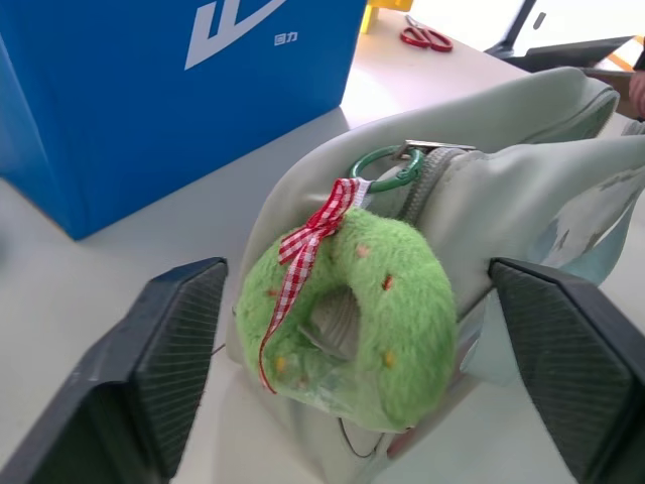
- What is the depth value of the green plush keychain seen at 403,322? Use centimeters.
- 8.8 centimeters.
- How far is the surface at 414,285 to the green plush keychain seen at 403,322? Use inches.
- 0.3 inches.
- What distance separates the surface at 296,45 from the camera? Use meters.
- 0.321 meters.
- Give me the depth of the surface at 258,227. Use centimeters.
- 12.1 centimeters.
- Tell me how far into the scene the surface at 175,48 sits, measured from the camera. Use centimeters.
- 23.1 centimeters.
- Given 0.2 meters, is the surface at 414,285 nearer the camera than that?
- Yes.
